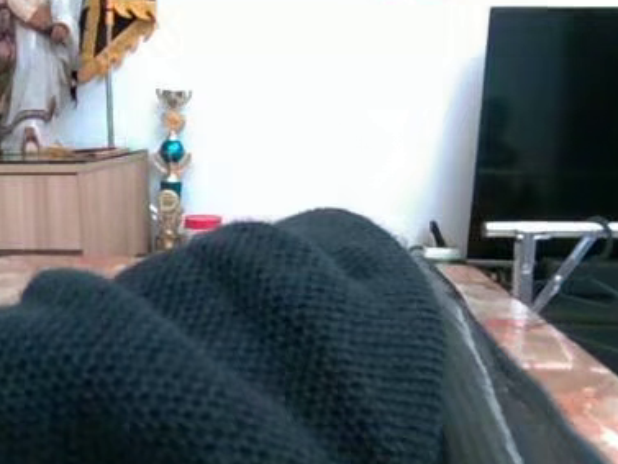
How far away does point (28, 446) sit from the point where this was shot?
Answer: 5.5 centimetres
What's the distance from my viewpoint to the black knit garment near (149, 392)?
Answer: 5.5 centimetres
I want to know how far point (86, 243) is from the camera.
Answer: 120.3 centimetres
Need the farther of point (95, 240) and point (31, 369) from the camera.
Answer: point (95, 240)
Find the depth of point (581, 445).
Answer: 8.0 centimetres
